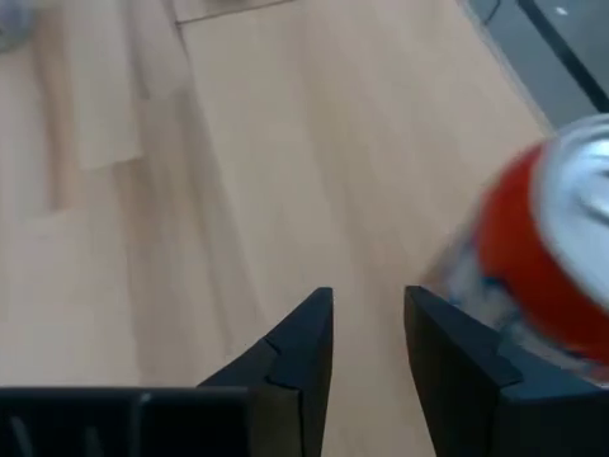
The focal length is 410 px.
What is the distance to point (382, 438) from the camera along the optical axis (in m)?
0.178

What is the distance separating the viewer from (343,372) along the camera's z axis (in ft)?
0.622

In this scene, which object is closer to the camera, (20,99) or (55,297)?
(55,297)

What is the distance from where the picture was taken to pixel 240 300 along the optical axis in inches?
9.95

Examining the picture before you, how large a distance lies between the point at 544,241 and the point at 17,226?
307 millimetres

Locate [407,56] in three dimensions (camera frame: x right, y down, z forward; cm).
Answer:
(6.9, -11.4, 26.7)

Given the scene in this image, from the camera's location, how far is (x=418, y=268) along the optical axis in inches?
8.19

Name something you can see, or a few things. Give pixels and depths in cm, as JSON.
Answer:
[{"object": "orange soda can", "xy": [604, 241], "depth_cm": 8.7}]

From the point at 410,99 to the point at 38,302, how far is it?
0.258 meters

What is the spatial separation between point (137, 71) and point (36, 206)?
0.127m

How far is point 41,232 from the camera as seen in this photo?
10.92 inches

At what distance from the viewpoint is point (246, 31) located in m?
0.282

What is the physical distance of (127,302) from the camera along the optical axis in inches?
10.05

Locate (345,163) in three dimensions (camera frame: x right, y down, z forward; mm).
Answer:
(24, -37, 235)

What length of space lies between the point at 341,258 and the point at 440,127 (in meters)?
0.104

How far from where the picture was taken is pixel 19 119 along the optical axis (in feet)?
1.039

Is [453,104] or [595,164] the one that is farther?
[453,104]

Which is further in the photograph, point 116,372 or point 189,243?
point 189,243
